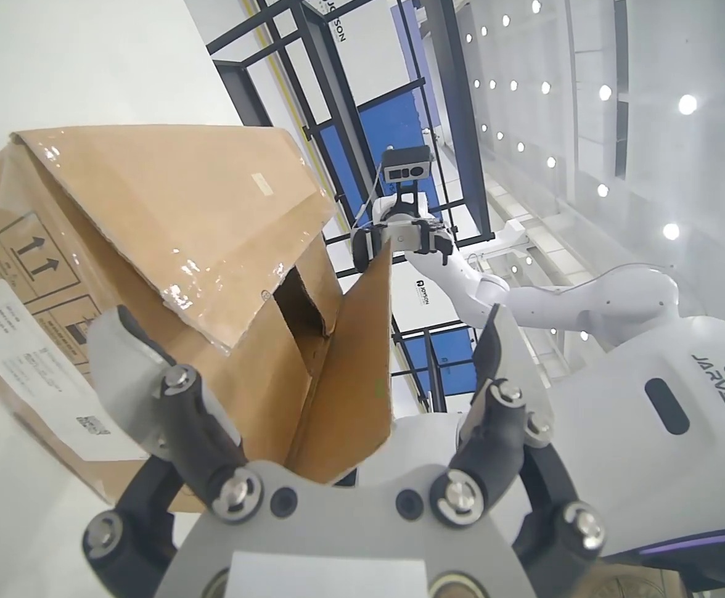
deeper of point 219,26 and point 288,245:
point 219,26
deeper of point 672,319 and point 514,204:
point 514,204
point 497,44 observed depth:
16 feet
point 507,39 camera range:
16 feet
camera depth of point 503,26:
15 feet
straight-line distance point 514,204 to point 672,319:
21 feet
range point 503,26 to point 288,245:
23 feet
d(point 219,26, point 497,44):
17 feet
